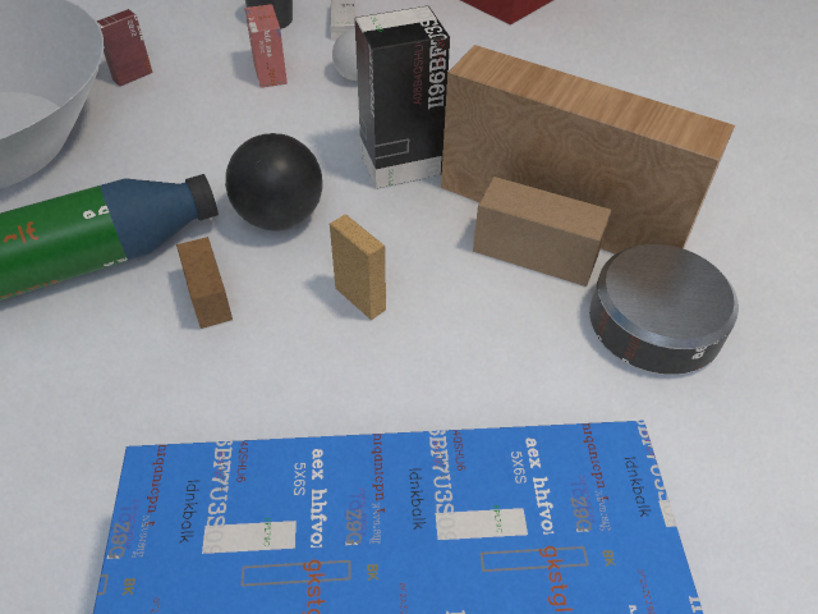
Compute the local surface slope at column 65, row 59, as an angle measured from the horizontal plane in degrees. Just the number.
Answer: 54
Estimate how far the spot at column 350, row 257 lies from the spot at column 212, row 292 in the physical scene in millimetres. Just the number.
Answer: 87
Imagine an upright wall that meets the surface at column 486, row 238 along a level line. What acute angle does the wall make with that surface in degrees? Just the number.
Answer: 0
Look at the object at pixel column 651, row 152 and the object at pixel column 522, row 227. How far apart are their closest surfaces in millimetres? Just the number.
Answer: 8
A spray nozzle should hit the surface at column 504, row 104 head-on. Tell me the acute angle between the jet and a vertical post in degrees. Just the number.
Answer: 90
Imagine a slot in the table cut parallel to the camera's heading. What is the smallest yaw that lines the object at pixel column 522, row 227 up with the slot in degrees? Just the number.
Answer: 68
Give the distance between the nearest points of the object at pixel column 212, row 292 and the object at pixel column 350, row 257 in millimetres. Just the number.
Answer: 70
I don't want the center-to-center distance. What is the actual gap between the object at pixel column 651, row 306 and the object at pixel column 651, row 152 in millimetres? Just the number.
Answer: 5
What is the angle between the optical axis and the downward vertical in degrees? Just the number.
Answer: 40
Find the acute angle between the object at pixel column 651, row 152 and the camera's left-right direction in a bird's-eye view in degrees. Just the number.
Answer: 30
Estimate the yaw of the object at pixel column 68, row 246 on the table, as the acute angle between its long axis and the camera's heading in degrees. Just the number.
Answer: 63
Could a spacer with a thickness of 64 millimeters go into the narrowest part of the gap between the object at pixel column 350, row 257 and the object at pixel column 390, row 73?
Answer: yes
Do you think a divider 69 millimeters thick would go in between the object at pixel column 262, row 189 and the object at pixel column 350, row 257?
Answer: no
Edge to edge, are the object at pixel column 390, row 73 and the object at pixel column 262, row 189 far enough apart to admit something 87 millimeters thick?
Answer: no
